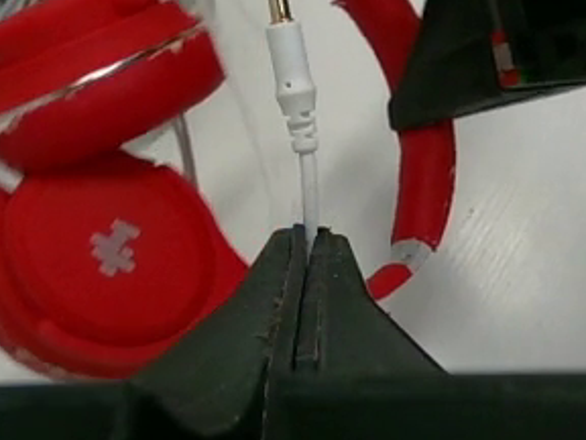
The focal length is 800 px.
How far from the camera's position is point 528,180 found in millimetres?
491

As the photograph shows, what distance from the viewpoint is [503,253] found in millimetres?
474

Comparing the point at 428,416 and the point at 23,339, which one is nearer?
the point at 428,416

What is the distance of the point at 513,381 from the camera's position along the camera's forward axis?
0.114 feet

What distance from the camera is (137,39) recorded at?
26.1 centimetres

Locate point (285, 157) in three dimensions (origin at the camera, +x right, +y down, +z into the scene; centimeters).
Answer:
(-0.4, -4.0, 50.6)

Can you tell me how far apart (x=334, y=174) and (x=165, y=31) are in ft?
0.81

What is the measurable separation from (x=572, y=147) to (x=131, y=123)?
0.33m

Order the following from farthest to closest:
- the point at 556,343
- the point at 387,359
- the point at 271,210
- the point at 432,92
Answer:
the point at 271,210, the point at 556,343, the point at 432,92, the point at 387,359

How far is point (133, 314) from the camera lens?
268 millimetres

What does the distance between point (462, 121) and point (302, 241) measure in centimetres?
39.0

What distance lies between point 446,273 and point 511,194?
6.7 cm

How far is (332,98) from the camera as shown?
0.52 metres

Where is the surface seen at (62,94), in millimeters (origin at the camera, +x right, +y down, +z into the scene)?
(-73, -40, 257)

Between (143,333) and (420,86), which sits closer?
(143,333)

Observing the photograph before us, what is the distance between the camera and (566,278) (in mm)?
465

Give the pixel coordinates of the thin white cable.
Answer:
[296, 98]

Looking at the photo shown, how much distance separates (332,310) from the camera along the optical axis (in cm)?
10.4
